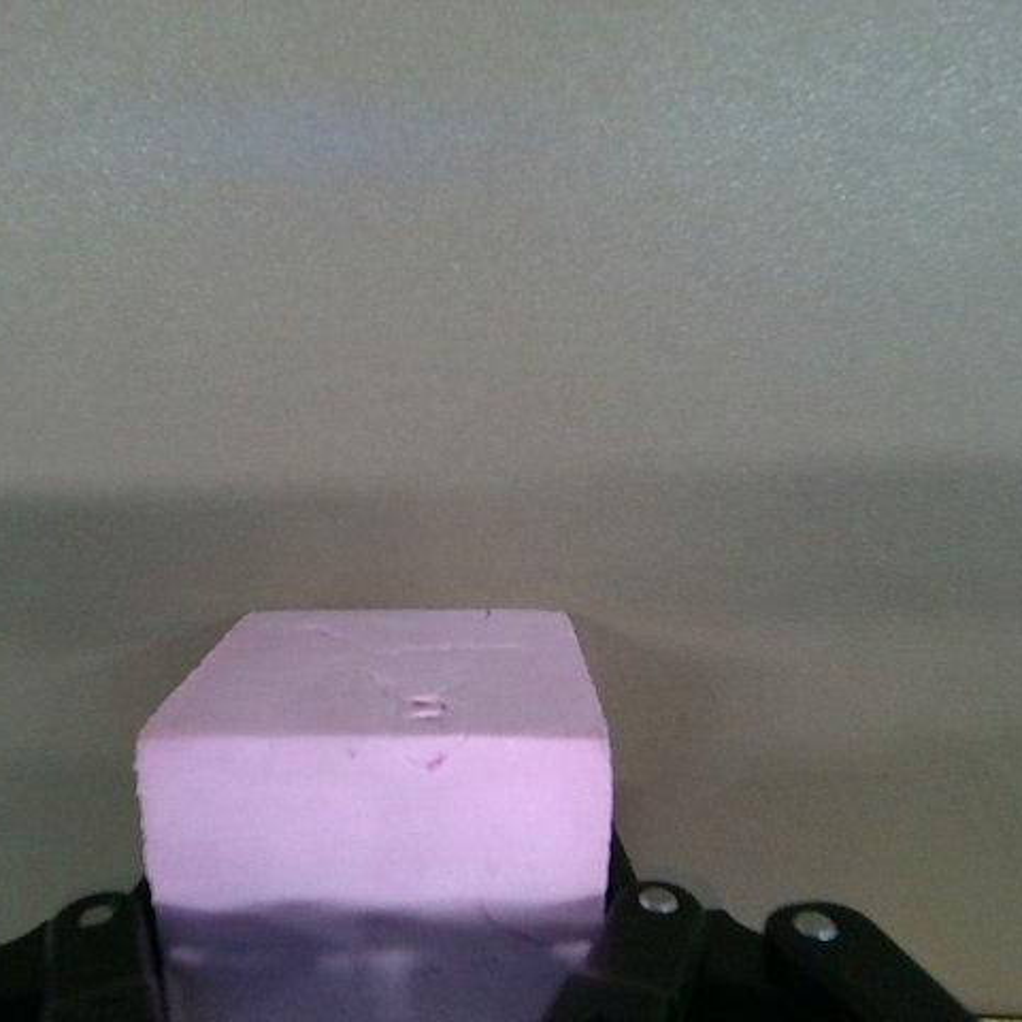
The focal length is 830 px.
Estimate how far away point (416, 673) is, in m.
0.13
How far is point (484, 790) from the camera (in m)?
0.11
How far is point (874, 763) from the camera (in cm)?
16.9
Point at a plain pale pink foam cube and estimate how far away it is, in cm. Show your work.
Location: (375, 786)
Opposite edges: (143, 816), (610, 816)
Size in the image = 610 - 143 = 467 px
Actual size ≈ 6.2 cm
Depth = focal length * actual size / size in the image = 830 * 6.2 / 467 = 11.0 cm
